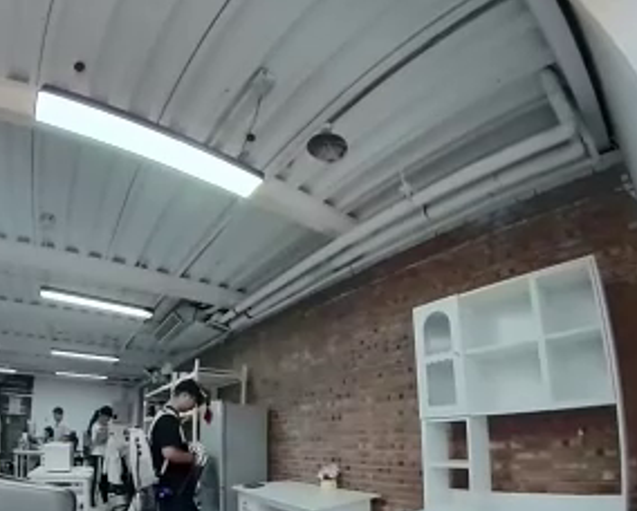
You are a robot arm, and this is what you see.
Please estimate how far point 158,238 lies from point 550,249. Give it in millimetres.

3026

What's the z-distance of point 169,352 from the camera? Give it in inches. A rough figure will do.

210

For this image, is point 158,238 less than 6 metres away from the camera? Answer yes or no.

Yes.

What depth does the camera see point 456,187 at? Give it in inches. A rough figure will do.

73

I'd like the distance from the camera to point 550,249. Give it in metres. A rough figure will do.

1.67

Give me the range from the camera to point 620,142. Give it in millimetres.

1407

